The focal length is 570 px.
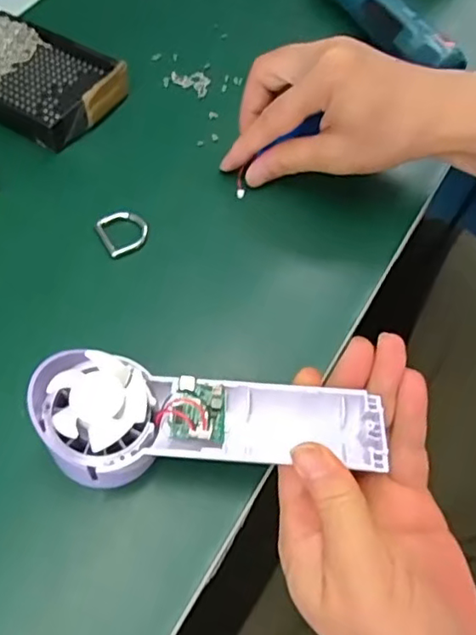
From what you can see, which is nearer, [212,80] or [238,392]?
[238,392]

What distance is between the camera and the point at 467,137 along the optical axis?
36.6 centimetres

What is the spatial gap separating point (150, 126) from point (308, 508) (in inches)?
12.01

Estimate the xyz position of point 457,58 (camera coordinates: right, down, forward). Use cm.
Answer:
(16.1, -19.3, 46.1)

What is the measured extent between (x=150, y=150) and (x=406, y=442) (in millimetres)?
278

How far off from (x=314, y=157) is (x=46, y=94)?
8.50 inches

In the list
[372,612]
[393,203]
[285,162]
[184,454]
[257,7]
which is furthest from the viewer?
[257,7]

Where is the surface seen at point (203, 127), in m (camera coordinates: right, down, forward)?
(-0.029, -0.145, 0.445)

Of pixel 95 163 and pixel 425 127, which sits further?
pixel 95 163

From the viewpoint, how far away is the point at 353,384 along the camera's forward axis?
0.306 metres

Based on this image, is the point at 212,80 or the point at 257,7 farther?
the point at 257,7

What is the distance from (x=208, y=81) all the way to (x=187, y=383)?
28.8 centimetres

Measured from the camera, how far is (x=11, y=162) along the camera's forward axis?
0.414 metres

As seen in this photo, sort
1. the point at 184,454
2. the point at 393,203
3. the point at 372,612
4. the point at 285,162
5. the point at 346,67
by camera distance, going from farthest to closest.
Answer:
the point at 393,203 → the point at 285,162 → the point at 346,67 → the point at 184,454 → the point at 372,612

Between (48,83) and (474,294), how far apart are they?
16.99 inches

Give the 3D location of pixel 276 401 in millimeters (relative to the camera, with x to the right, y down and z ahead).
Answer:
(19, 44, 300)

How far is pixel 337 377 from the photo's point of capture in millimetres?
307

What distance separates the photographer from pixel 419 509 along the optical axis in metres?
0.301

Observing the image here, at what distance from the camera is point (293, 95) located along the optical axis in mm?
372

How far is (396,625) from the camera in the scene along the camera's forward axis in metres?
0.247

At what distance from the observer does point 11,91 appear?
0.432 meters

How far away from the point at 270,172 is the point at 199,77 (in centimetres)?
12.8

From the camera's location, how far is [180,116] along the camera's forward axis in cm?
44.8
